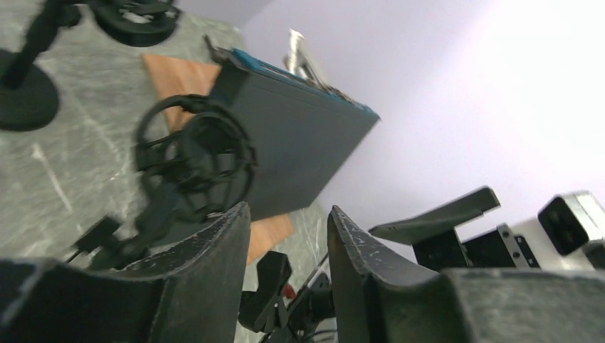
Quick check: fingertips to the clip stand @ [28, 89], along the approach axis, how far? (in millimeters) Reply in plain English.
Still 245 mm.
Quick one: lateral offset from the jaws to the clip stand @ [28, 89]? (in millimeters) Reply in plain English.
About 346 mm to the left.
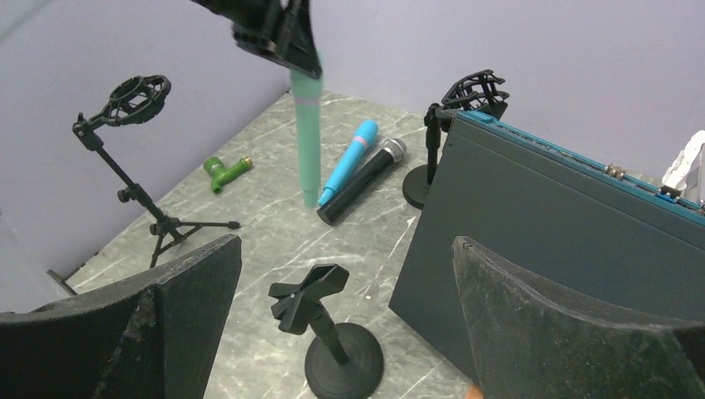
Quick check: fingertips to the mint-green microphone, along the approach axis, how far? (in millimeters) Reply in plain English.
Still 324 mm.
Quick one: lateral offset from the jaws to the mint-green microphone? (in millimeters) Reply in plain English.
About 62 mm to the left.
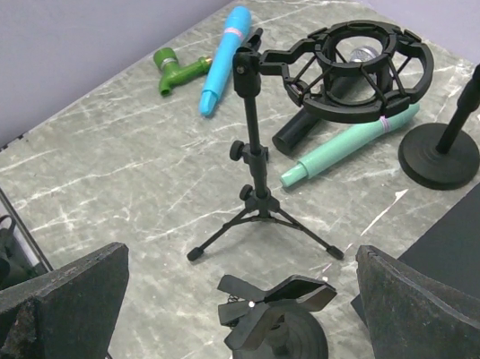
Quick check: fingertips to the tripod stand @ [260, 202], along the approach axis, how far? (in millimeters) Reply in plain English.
Still 226 mm.
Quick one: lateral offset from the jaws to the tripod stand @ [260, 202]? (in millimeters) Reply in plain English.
About 11 mm to the right.
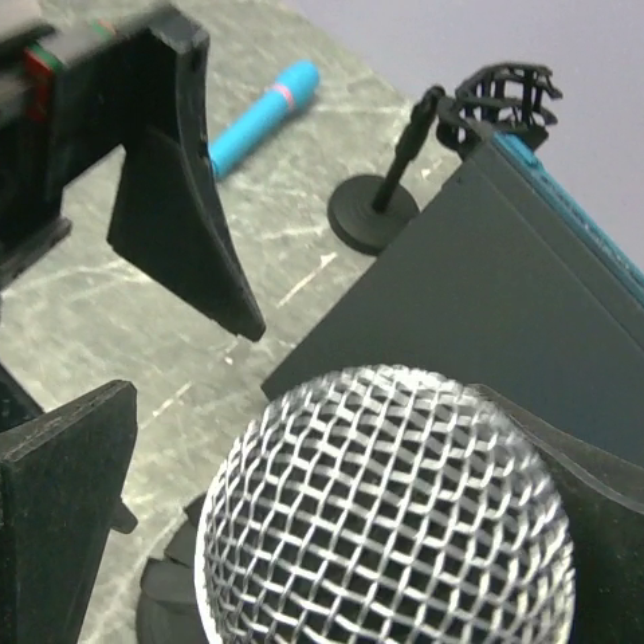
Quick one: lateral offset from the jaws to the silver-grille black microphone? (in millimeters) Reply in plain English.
About 14 mm to the right.
